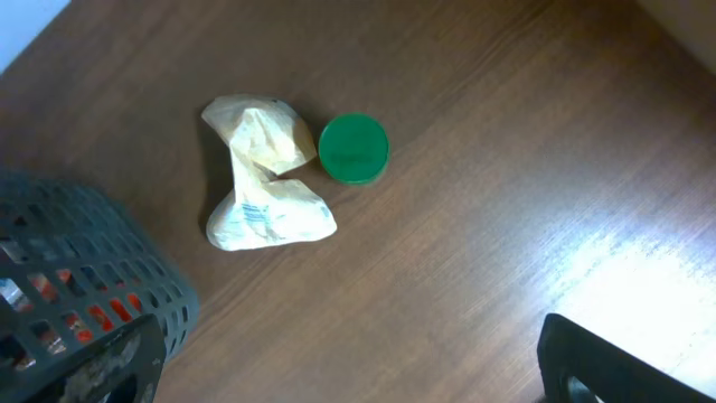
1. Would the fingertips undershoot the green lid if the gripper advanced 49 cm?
Nope
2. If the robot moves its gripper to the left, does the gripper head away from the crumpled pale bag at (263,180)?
Nope
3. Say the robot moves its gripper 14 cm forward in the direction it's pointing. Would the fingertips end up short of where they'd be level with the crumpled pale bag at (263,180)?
Yep
